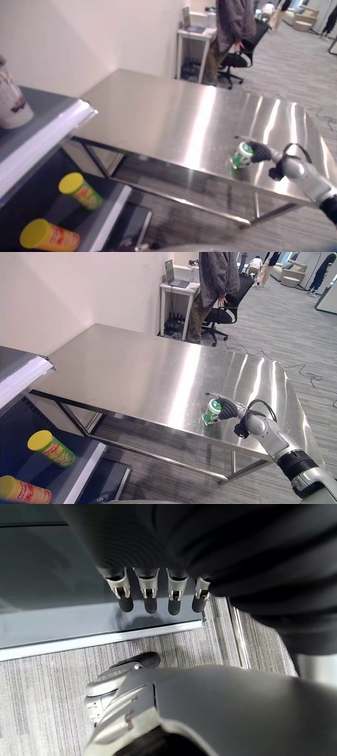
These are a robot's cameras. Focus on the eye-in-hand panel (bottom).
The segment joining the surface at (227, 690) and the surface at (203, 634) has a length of 599 mm.
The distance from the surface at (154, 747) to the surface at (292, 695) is 67 mm.
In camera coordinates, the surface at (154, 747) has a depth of 82 mm.
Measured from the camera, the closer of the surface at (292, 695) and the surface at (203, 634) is the surface at (292, 695).
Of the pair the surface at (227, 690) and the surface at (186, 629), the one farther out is the surface at (186, 629).
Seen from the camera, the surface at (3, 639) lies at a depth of 376 mm.
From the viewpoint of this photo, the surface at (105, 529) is 65 mm away.
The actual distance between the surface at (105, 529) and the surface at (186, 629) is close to 432 mm.
